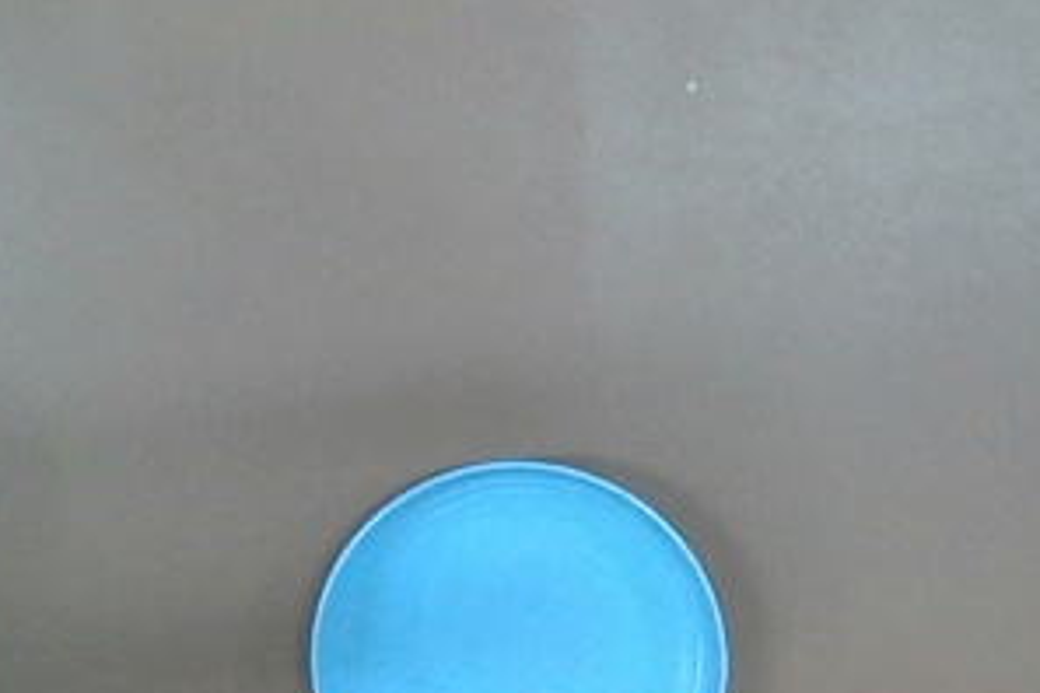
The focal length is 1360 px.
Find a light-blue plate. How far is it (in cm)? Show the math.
Location: (520, 631)
Edges: (313, 661), (726, 661)
Size in the image = 726 - 313 = 413 px
Real size ~ 19.7 cm
Distance from the camera = focal length * real size / size in the image = 1360 * 19.7 / 413 = 64.9 cm
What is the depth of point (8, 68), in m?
0.623
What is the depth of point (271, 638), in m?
0.664
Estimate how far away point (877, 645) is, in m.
0.668
